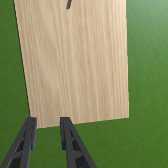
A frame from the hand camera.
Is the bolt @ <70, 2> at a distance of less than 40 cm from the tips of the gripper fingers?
yes
